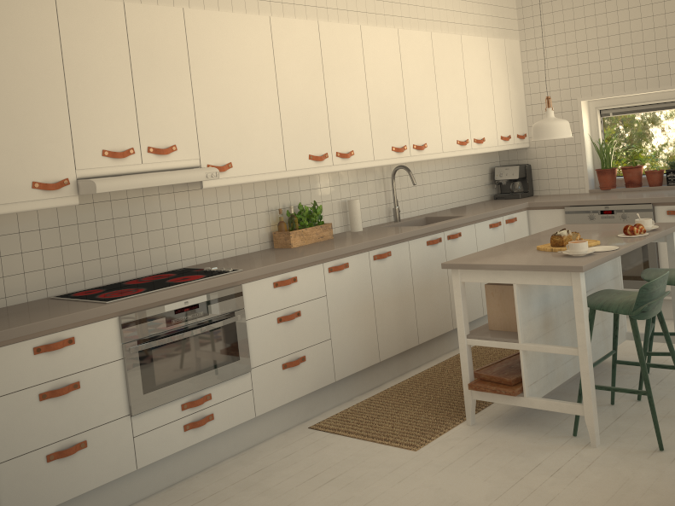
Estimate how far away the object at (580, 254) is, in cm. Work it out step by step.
Edge pixels: (562, 253), (594, 251)
Physical span ~ 15.9 cm
Span in the image = sqrt((594 - 562)**2 + (253 - 251)**2) = 32 px
Focal length ~ 760 px
Distance = focal length * physical span / span in the image = 760 * 15.9 / 32 = 377.6 cm
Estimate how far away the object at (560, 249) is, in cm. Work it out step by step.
Edge pixels: (536, 249), (600, 242)
Physical span ~ 34.0 cm
Span in the image = sqrt((600 - 536)**2 + (249 - 242)**2) = 64 px
Distance = focal length * physical span / span in the image = 760 * 34.0 / 64 = 403.8 cm
